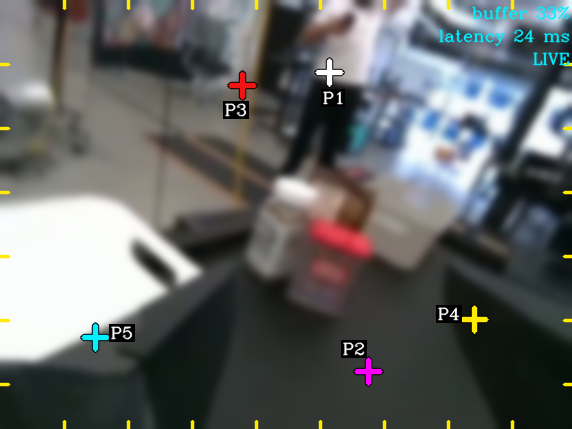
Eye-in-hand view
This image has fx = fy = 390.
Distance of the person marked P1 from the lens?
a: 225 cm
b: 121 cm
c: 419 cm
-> a: 225 cm
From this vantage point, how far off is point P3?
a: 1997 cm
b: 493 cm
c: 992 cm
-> b: 493 cm
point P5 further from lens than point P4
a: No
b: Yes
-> a: No
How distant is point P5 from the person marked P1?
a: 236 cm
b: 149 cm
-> a: 236 cm
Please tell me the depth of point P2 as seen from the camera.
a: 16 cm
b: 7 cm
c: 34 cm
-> c: 34 cm
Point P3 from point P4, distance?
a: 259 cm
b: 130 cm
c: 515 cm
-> c: 515 cm
